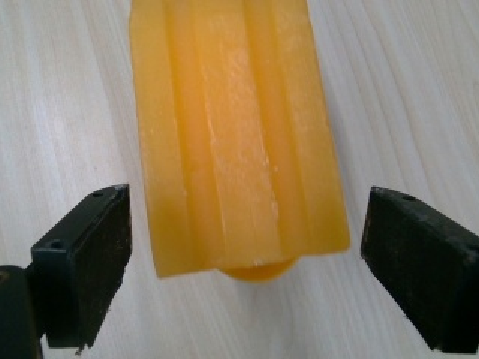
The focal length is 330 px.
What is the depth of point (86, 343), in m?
0.071
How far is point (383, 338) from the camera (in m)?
0.189
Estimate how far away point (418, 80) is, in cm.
20.9
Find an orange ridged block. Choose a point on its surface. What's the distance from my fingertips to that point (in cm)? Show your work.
Where the fingertips would meet: pixel (240, 198), depth ≈ 11.2 cm
Orange ridged block: pixel (244, 196), depth ≈ 11.6 cm
Ahead = object depth - fingertip depth = 11.6 - 11.2 = 0.4 cm
Right of the fingertips ≈ 0.2 cm
Down from the fingertips ≈ 0.0 cm
Distance = √(ahead² + right² + down²) = √(0.4² + 0.2² + 0.0²) = 0.4 cm
